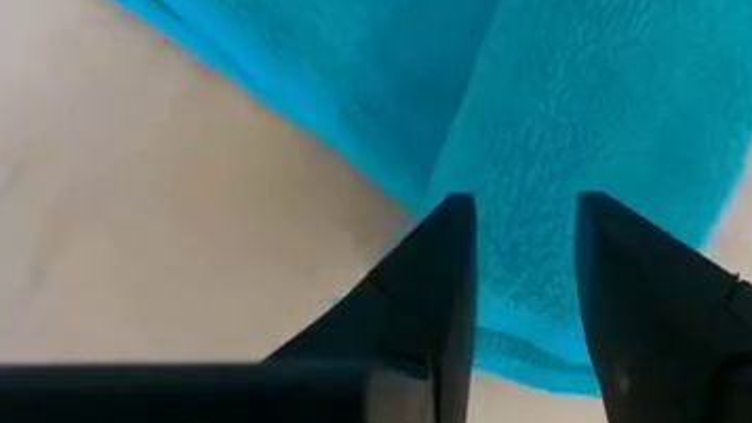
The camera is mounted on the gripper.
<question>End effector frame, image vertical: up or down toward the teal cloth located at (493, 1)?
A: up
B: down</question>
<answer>A</answer>
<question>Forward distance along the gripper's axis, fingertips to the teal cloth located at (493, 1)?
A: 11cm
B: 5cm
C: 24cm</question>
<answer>B</answer>
